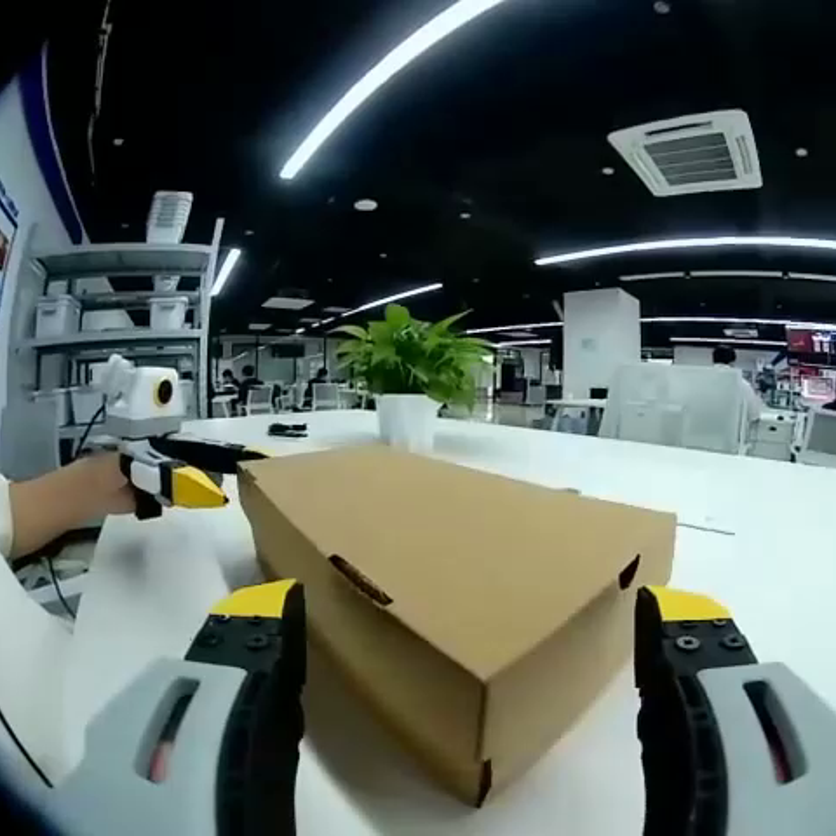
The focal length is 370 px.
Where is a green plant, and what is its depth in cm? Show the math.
Location: (403, 356)
Opposite edges: (408, 392), (415, 319)
Apparent span = sqrt((415 - 408)^2 + (392 - 319)^2) = 73 px
Real span: about 17.1 cm
Depth = focal length * real span / apparent span = 370 * 17.1 / 73 = 86.7 cm
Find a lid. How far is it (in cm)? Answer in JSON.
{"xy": [481, 558], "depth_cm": 13.7}
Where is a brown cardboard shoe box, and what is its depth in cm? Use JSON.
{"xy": [469, 593], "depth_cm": 11.0}
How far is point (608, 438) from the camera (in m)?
1.128
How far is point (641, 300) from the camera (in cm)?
497.7
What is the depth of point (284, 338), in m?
5.363
